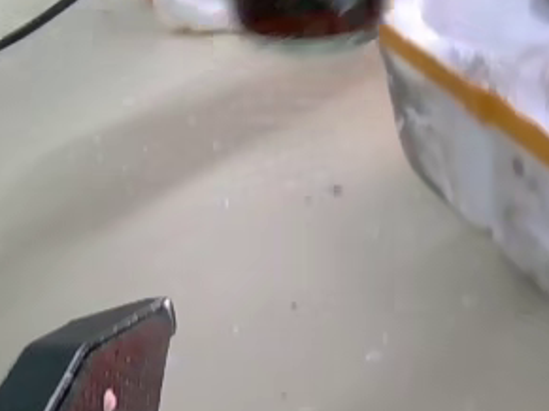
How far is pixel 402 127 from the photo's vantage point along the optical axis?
377mm

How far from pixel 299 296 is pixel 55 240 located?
0.511 ft

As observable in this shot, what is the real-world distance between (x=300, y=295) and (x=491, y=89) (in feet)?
0.462

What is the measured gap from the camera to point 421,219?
392 millimetres

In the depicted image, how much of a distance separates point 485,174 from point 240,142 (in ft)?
0.627

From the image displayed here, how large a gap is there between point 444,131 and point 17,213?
267mm

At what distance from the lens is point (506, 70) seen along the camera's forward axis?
0.299m

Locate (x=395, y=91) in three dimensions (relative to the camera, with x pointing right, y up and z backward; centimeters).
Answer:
(5.9, 5.4, -36.2)

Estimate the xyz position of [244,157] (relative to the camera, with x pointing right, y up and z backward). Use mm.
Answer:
(-17, 28, -459)

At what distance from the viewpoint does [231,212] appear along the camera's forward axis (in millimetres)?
426

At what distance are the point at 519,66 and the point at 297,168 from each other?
170 mm

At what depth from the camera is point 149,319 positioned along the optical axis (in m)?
0.092

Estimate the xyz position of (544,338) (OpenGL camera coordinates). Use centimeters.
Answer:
(12.1, -5.9, -32.2)

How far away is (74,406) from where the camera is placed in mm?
69

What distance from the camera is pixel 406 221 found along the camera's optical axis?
15.50 inches

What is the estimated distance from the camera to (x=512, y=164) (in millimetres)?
294

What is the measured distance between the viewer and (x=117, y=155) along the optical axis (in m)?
0.484
